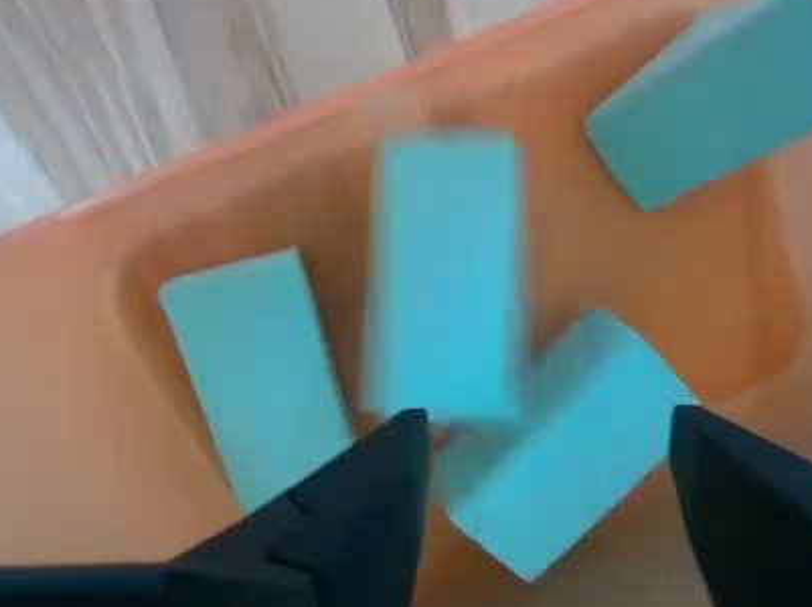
Question: How far would the fingers have to move in a straight line to touch the orange tray located at (17, 359)? A rough figure will do. Spell it out.
Answer: Thirteen centimetres

